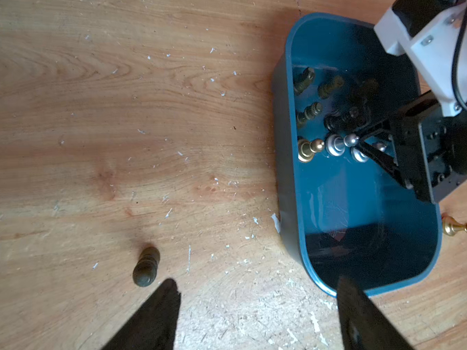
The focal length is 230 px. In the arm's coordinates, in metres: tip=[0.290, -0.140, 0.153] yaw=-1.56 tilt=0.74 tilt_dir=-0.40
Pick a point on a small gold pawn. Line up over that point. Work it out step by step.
Small gold pawn: pixel (453, 226)
Where the gripper would land: (206, 242)
Error right in the picture ≈ 0.332 m
Error up in the picture ≈ 0.005 m
Picture right, in the arm's axes = (cos(yaw), sin(yaw)) = (cos(-1.56), sin(-1.56)) = (0.011, -1.000)
Picture up, in the arm's axes = (-sin(yaw), cos(yaw)) = (1.000, 0.011)
Move = error right · picture right + error up · picture up = 0.332 · (0.011, -1.000) + 0.005 · (1.000, 0.011) = (0.009, -0.332) m
New position = tip + move = (0.290, -0.140) + (0.009, -0.332) = (0.299, -0.472) m
Distance to move = √(0.009² + (-0.332)²) = 0.332 m
Already lined up (within 0.02 m)? 0.332 ≥ 0.02, so no
